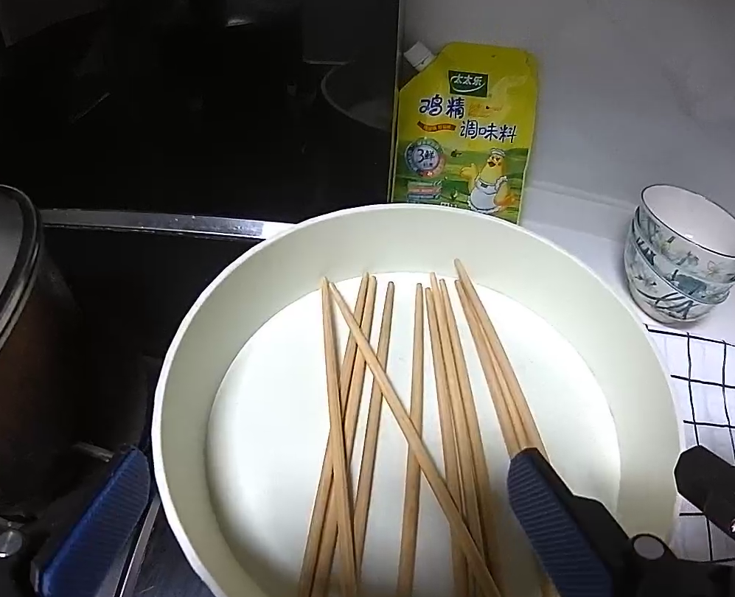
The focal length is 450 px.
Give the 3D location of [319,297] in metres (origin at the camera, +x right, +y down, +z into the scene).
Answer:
(-0.034, -0.001, 0.325)

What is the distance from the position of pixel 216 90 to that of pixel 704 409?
0.481 m

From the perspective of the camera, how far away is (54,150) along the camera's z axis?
1.215ft

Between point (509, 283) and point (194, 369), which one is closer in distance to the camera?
point (194, 369)

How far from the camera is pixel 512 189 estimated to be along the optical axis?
40.6 cm

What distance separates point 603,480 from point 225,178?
0.376 meters

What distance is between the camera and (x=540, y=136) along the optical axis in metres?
0.390

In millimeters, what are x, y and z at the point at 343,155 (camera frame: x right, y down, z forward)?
(-17, -114, 348)

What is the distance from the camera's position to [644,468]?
22.0cm

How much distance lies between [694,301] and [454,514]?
271 mm

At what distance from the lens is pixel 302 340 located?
30.1 cm

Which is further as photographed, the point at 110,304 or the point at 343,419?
the point at 110,304

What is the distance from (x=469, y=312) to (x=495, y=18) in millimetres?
249

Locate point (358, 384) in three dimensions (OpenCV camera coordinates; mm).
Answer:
(-5, 53, 278)

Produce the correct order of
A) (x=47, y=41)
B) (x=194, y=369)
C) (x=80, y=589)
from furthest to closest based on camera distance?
(x=47, y=41) > (x=194, y=369) > (x=80, y=589)

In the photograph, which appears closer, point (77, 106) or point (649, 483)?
point (649, 483)

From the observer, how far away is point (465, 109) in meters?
0.370

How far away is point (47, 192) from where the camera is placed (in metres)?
0.410

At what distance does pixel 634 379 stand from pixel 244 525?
9.95 inches

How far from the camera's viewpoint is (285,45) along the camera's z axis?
11.19 inches

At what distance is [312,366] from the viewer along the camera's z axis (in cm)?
28.7

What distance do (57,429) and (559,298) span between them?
329 millimetres

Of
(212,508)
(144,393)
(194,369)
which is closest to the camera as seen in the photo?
(212,508)
